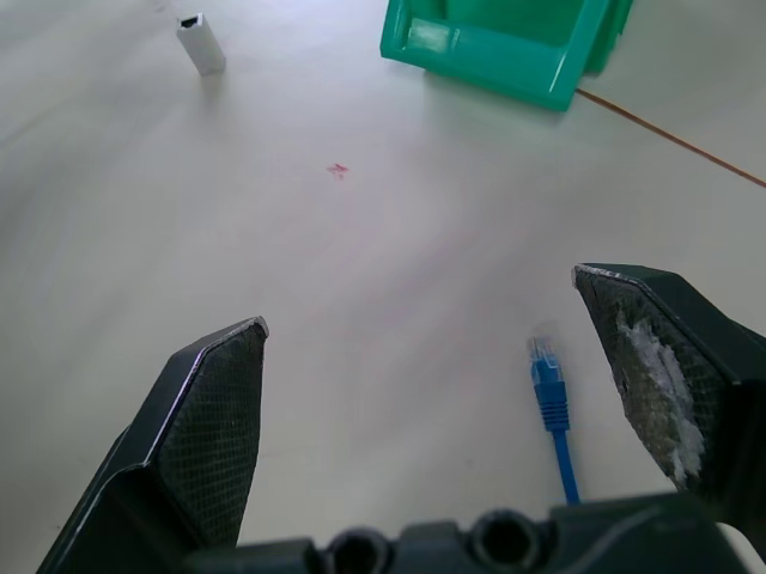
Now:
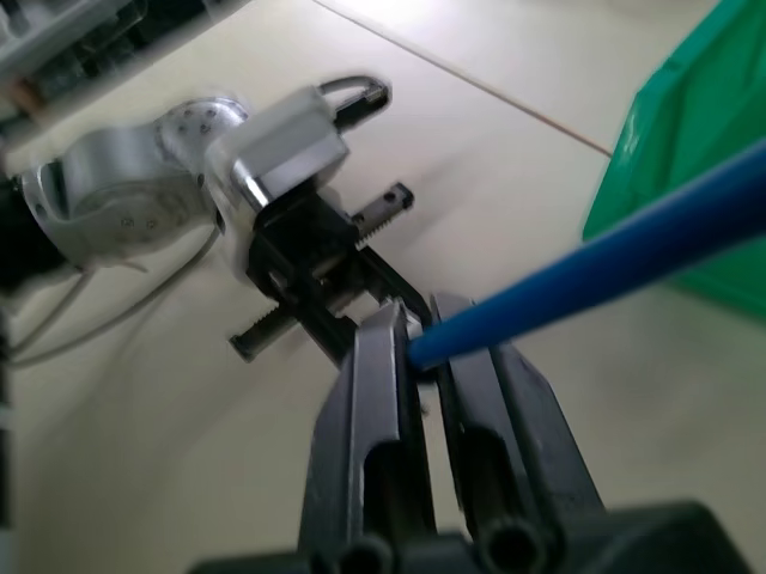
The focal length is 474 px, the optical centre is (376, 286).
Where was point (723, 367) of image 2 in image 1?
[484, 128]
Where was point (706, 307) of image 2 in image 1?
[479, 93]
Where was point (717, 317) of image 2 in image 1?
[485, 98]
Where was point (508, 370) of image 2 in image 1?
on the gripper
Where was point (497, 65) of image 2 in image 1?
out of view
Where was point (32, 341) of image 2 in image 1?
out of view
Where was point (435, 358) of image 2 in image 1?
on the gripper
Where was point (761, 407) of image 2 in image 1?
[504, 149]
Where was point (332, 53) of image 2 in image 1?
out of view
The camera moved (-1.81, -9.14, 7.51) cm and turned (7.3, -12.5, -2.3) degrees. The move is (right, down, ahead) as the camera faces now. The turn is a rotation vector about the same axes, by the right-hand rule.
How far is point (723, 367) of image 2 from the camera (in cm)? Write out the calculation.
Same point in image 1: (484, 128)
Lens distortion: small
Without the rotation = (484, 128) rotated by (-7.3, 12.5, 2.3) degrees = (600, 190)
Shift in y = 190 − 367 = -177 px
Pixels from centre = 190 − 286 = -96 px
Depth = (focal length × move down − pixels from centre × move ahead) / shift = (474 × (-9.14) − (-96) × 7.51) / (-177) = (-4332.36 − (-720.96)) / (-177) = -3611.4 / (-177) = 20.4 cm
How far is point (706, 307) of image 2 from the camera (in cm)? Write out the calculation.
Same point in image 1: (479, 93)
Lens distortion: small
Without the rotation = (479, 93) rotated by (-7.3, 12.5, 2.3) degrees = (594, 155)
Shift in y = 155 − 307 = -152 px
Pixels from centre = 155 − 286 = -131 px
Depth = (focal length × move down − pixels from centre × move ahead) / shift = (474 × (-9.14) − (-131) × 7.51) / (-152) = (-4332.36 − (-983.81)) / (-152) = -3348.55 / (-152) = 22.0 cm
